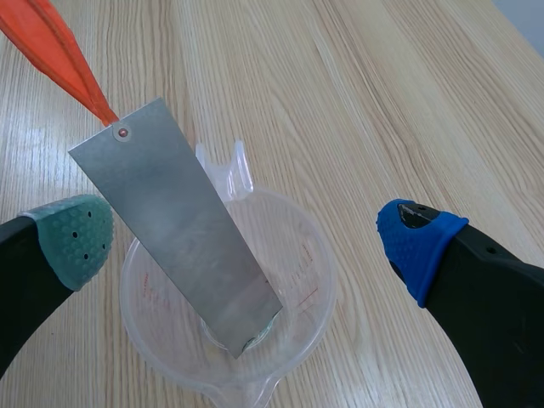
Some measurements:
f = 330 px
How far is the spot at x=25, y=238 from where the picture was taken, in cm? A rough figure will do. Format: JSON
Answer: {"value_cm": 8}
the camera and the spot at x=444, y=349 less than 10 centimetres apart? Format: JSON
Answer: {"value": false}
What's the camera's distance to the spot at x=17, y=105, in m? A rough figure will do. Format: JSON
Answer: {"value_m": 0.30}
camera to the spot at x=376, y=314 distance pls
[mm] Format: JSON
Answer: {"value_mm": 236}
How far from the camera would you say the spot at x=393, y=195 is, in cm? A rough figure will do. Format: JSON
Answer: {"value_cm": 28}
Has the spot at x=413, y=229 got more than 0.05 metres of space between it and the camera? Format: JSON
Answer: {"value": true}
